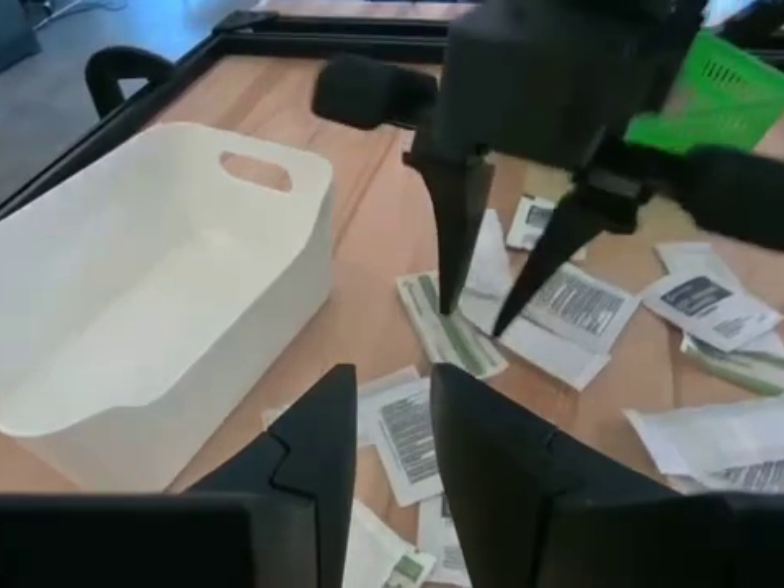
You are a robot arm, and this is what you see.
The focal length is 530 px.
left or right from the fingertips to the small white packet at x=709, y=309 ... right
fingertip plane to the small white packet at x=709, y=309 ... 182 mm
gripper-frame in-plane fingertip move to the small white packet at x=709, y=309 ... 194 mm right, then 52 mm down
